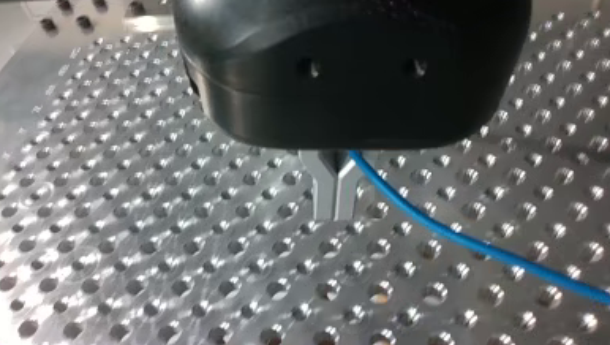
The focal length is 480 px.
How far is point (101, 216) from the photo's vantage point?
0.228 meters

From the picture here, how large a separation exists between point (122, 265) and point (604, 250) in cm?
19.7

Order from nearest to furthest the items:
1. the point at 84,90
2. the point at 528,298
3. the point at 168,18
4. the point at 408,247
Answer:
the point at 528,298, the point at 408,247, the point at 84,90, the point at 168,18

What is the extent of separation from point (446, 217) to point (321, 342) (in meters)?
0.076

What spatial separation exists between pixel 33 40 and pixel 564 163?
0.350 m

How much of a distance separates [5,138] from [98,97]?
0.057 m

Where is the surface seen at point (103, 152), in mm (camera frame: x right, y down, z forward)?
(-109, -11, 259)

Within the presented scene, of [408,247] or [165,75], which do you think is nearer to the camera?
[408,247]

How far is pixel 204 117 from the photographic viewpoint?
26.9cm

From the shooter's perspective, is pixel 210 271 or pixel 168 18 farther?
pixel 168 18

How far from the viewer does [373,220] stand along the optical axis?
0.685 ft

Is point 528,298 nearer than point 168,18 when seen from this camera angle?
Yes

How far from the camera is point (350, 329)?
0.579 feet

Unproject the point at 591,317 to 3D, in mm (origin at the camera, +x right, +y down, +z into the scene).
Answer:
(101, 51, 170)

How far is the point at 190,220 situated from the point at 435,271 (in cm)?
11.0

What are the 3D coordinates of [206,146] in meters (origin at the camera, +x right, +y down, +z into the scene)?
(-0.052, -0.014, 0.253)

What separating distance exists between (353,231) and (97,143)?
0.155m

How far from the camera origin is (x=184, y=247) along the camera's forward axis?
0.692ft

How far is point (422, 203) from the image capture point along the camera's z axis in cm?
21.2

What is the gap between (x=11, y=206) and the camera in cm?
23.9

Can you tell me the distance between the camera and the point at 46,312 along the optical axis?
196 millimetres

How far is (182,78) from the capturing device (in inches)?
11.72

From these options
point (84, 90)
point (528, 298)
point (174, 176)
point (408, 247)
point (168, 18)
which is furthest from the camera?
point (168, 18)
